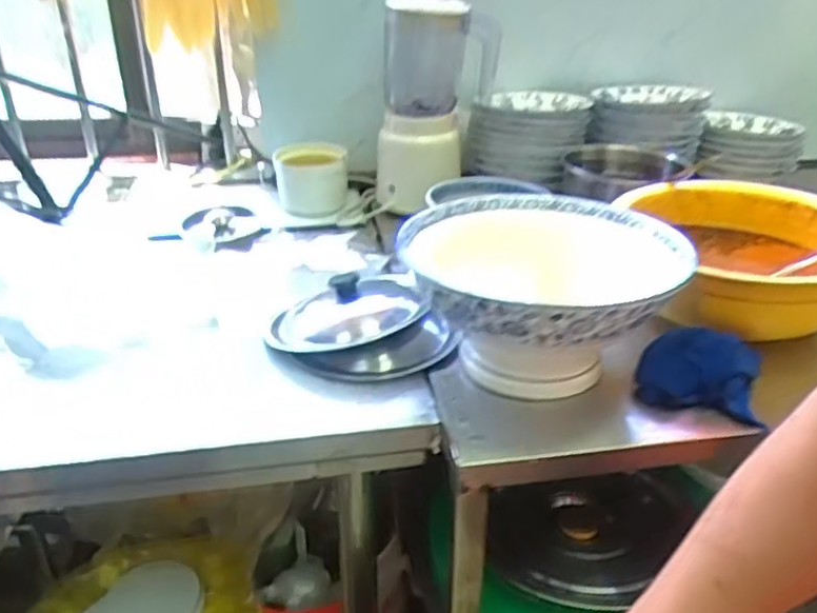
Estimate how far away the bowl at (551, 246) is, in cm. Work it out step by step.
Endpoints: (397, 255), (696, 255)
True size ~ 31.8 cm
Size in pixels = 696 - 397 = 299 px
Focal length ~ 690 px
Distance = focal length * true size / size in pixels = 690 * 31.8 / 299 = 73.4 cm
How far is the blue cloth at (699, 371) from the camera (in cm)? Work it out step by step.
Endpoints: (643, 351), (765, 428)
True size ~ 14.8 cm
Size in pixels = sqrt((765 - 643)**2 + (428 - 351)**2) = 144 px
Distance = focal length * true size / size in pixels = 690 * 14.8 / 144 = 70.9 cm
